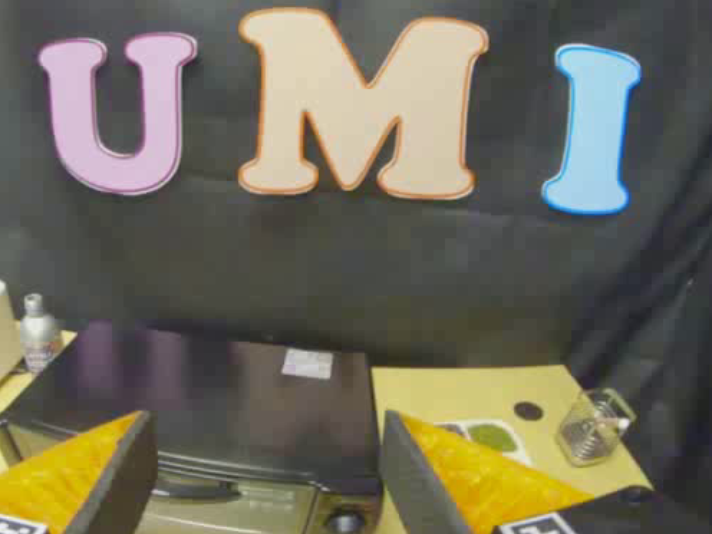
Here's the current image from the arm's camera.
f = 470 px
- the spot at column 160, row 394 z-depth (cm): 39.1
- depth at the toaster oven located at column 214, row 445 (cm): 34.2
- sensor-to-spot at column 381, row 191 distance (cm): 69.1
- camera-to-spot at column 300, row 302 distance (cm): 75.7
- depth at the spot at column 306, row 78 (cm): 61.2
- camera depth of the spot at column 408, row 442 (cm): 12.7
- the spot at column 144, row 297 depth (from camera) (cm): 76.6
